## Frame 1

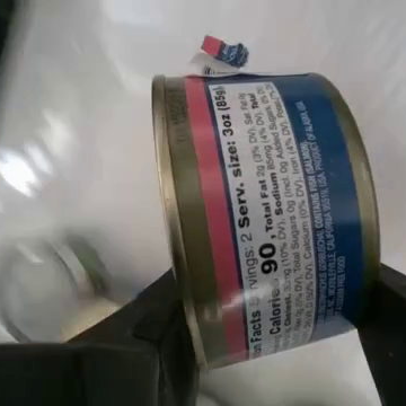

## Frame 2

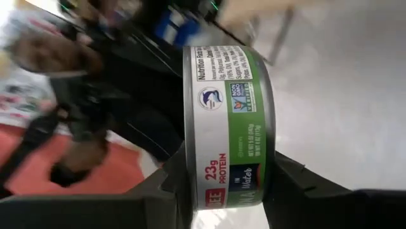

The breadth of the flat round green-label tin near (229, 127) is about 3.4 cm.
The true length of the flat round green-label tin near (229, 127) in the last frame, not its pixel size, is 7.2 cm.
